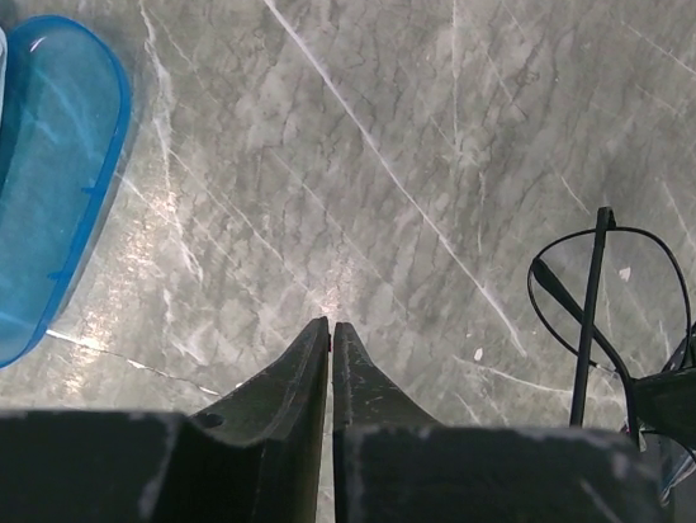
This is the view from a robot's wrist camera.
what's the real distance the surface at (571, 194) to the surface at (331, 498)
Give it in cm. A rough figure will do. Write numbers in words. Twenty-three centimetres
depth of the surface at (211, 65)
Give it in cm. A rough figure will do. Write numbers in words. Twenty-three centimetres
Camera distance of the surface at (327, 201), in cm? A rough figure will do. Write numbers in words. Twenty-six centimetres
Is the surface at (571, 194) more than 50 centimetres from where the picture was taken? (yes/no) No
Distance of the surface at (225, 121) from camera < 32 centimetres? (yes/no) Yes
